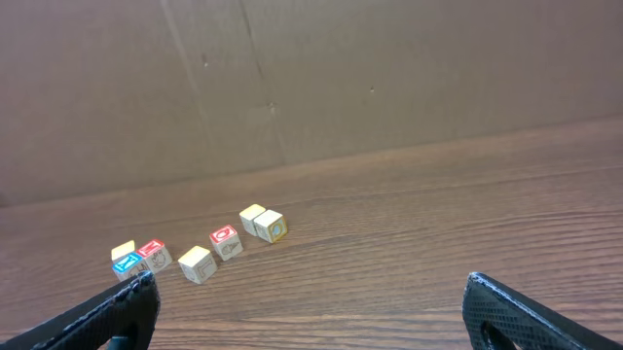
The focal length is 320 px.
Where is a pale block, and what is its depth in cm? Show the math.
Location: (198, 263)
Edge pixels: (184, 275), (211, 254)
Span in pixels = sqrt((211 - 184)^2 + (275 - 254)^2) = 34 px
True span: about 4.1 cm
Distance from the camera = focal length * true span / span in pixels = 320 * 4.1 / 34 = 38.6 cm
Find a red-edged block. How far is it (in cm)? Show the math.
Location: (154, 253)
Edge pixels: (147, 244), (164, 267)
Span in pixels = sqrt((164 - 147)^2 + (267 - 244)^2) = 29 px
True span: about 4.0 cm
Distance from the camera = focal length * true span / span in pixels = 320 * 4.0 / 29 = 44.1 cm
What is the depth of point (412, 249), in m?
0.361
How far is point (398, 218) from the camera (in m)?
0.418
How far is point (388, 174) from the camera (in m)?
0.531
